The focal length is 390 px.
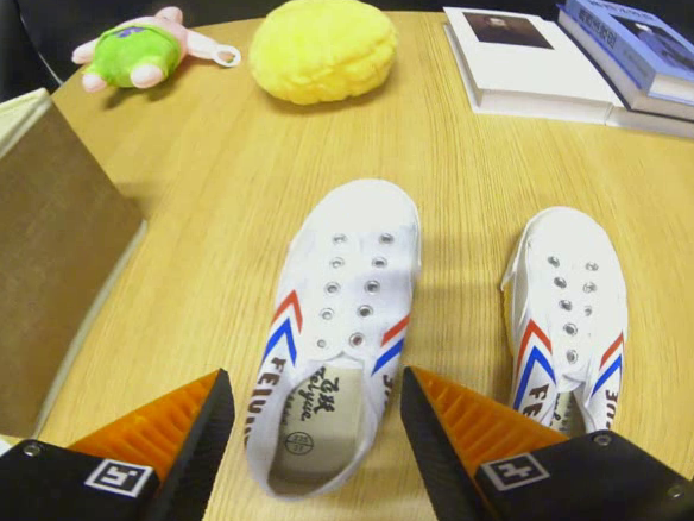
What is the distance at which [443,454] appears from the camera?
0.093 m

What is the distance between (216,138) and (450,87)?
272mm

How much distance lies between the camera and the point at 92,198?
9.51 inches

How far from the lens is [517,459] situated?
0.076 m

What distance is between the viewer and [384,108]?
381mm

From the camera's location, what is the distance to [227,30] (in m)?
0.539

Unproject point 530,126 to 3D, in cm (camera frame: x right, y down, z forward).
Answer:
(19.6, -15.4, 35.5)

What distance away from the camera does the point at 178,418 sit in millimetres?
107

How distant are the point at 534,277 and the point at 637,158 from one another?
0.264 meters

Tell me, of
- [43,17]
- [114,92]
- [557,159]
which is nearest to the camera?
[557,159]

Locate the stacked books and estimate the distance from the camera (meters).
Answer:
(590, 73), 0.351 meters

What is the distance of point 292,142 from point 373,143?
81 mm

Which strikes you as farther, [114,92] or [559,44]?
[114,92]

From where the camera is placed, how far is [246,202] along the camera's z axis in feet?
1.105

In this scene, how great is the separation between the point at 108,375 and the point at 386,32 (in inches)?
17.54

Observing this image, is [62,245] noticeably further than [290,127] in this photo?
No

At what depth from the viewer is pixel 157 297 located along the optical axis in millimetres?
291

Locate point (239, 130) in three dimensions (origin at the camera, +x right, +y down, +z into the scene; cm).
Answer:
(-11.5, -16.0, 38.6)
